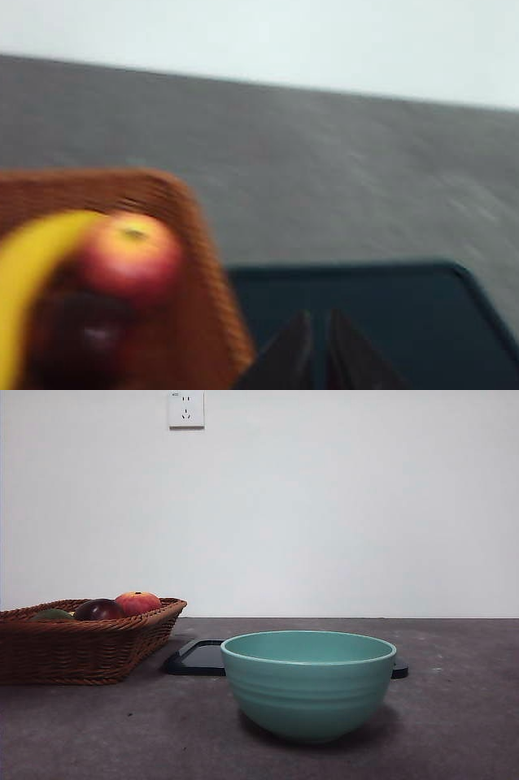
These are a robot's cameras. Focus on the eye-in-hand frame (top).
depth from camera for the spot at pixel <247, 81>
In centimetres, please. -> roughly 79.5 cm
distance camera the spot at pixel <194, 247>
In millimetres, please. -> roughly 435 mm
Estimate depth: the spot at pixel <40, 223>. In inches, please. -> roughly 17.0 in
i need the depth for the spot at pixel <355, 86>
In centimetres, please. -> roughly 84.6 cm
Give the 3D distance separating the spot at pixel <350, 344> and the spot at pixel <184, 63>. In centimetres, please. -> roughly 69.4 cm
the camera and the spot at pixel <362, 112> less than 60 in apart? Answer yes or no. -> yes
